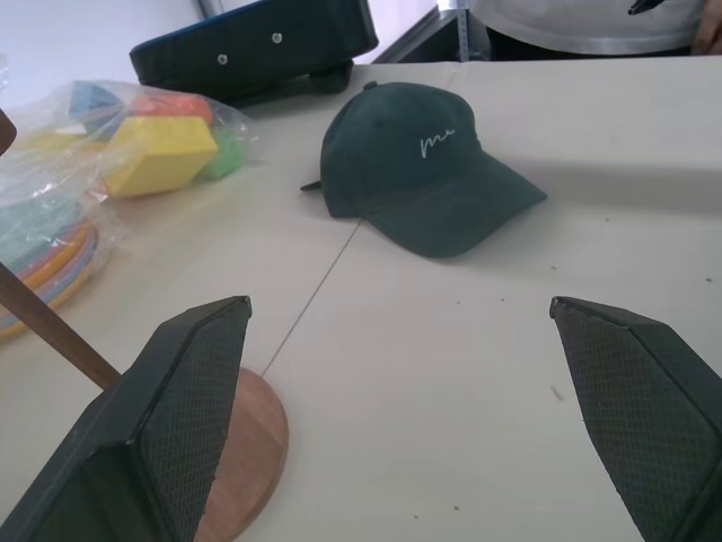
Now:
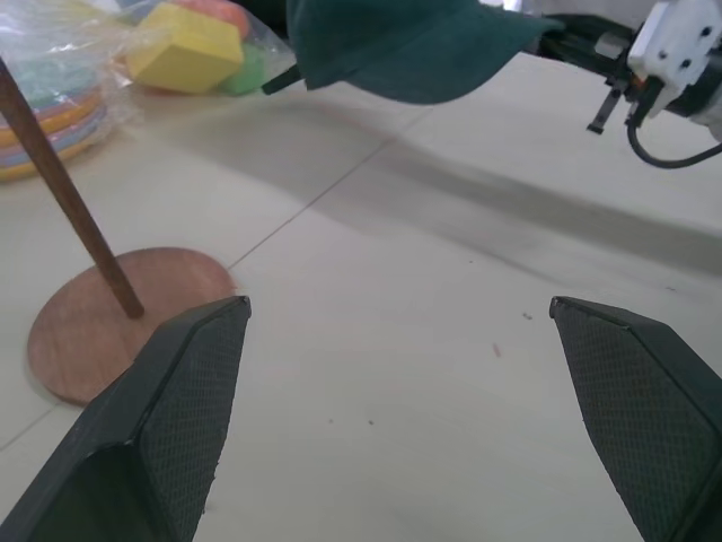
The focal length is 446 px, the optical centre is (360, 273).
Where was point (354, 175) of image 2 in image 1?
[358, 239]
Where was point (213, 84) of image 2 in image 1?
[193, 177]
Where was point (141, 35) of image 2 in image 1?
[114, 154]
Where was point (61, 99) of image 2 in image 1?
[53, 244]
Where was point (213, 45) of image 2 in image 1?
[185, 143]
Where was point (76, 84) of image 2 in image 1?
[63, 222]
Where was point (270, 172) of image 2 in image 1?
[273, 256]
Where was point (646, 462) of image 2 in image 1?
on the gripper
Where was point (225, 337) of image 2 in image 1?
on the gripper
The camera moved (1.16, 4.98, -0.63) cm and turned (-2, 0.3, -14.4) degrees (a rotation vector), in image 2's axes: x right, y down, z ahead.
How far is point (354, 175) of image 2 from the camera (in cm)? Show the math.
Match in image 1: (358, 239)
Lens distortion: small
Corrected for the turn = (358, 239) rotated by (2, -0.3, 14.4) degrees = (366, 224)
Disparity in y = 224 - 175 = 49 px
Pixels from centre = 224 - 273 = -49 px
Depth = (focal length * move down - pixels from centre * move ahead) / disparity = (446 * 4.98 - (-49) * (-0.63)) / 49 = (2221.08 - 30.87) / 49 = 2190.21 / 49 = 44.7 cm
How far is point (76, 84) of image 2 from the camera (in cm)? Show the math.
Match in image 1: (63, 222)
Lens distortion: small
Corrected for the turn = (63, 222) rotated by (2, -0.3, 14.4) degrees = (82, 133)
Disparity in y = 133 - 84 = 49 px
Pixels from centre = 133 - 273 = -140 px
Depth = (focal length * move down - pixels from centre * move ahead) / disparity = (446 * 4.98 - (-140) * (-0.63)) / 49 = (2221.08 - 88.2) / 49 = 2132.88 / 49 = 43.5 cm
